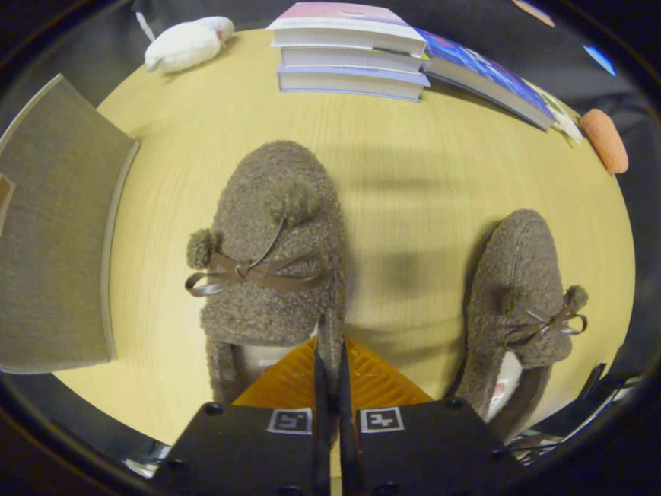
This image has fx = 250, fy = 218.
- At which pixel can you see a round wooden table, and how far away, in inches? Don't guess: give skip if it isn't shown.
= [416, 164], 8.0 inches
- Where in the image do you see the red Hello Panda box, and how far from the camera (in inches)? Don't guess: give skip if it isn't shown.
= skip
